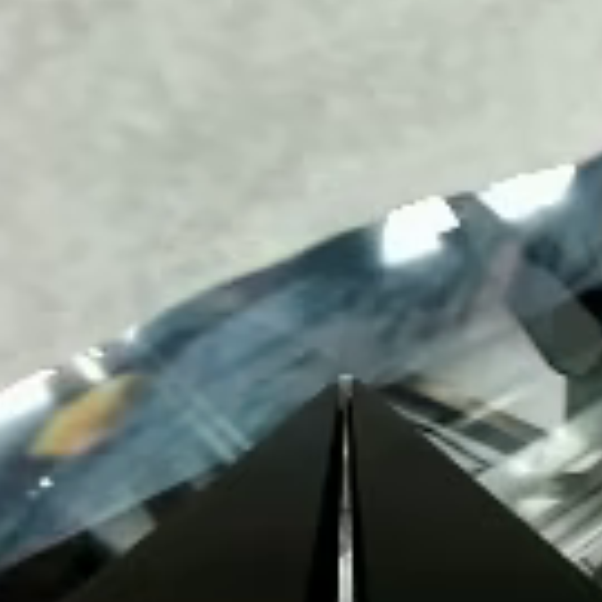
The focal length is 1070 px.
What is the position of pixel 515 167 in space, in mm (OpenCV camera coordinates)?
(70, -44, 348)

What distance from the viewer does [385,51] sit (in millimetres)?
279

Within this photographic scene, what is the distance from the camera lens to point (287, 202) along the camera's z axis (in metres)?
0.285

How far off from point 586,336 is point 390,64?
292 millimetres

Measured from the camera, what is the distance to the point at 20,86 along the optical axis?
0.703 feet

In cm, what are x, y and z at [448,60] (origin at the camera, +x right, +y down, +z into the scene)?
(4.1, -6.8, 29.7)

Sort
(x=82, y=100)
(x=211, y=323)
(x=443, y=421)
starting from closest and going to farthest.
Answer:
(x=82, y=100) → (x=211, y=323) → (x=443, y=421)

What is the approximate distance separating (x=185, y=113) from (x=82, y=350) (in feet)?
0.210

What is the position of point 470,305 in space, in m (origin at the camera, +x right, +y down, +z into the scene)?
(0.069, 0.002, 0.437)

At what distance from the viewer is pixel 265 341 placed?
1.175 ft

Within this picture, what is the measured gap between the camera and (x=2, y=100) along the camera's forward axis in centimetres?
21.3

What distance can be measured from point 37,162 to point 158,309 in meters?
0.061

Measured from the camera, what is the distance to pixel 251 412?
1.238 feet

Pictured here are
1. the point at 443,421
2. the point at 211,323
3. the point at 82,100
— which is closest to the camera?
the point at 82,100

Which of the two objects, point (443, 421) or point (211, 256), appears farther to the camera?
point (443, 421)

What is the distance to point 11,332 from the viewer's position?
246mm

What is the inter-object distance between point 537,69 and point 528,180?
86mm

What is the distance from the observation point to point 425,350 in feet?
1.422

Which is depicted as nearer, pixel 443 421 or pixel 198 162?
pixel 198 162

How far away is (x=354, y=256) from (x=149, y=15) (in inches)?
6.05

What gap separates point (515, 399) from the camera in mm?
516

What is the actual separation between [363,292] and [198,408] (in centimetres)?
7.2
